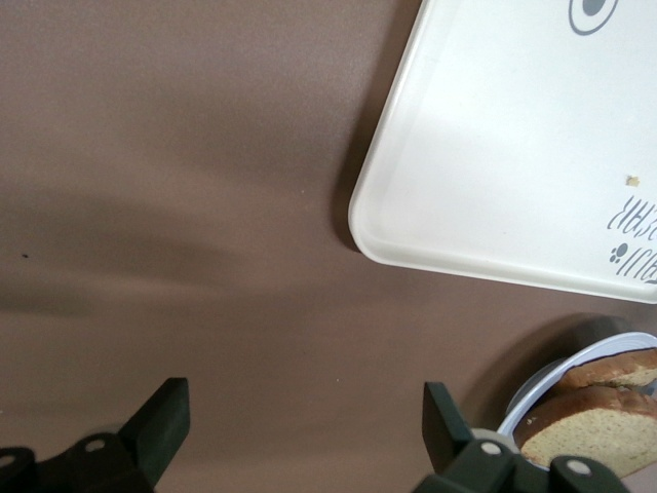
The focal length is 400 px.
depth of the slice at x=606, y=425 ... 325 millimeters
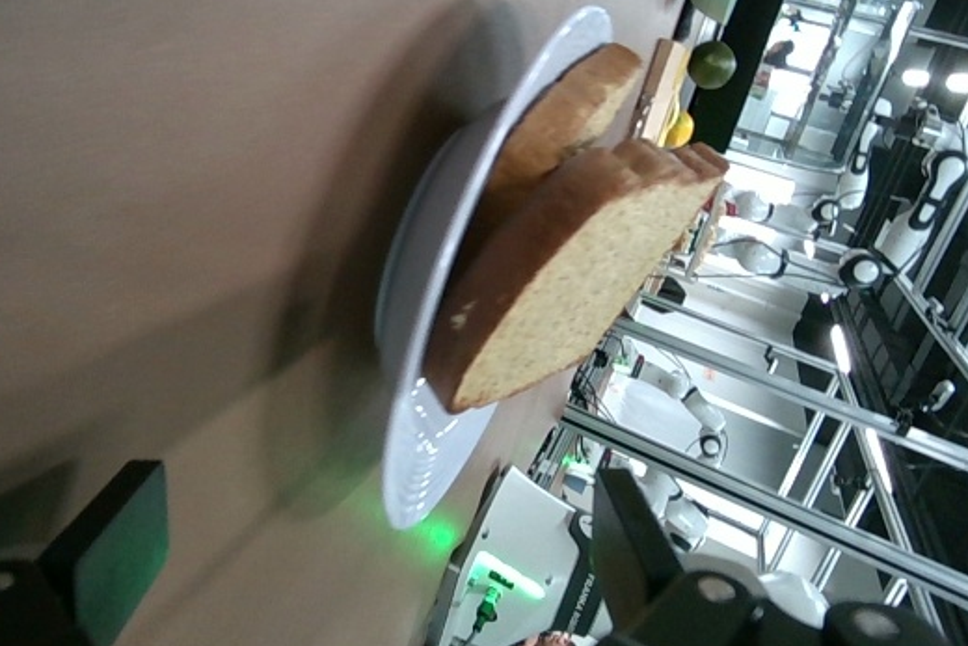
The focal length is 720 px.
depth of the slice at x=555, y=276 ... 225 millimeters
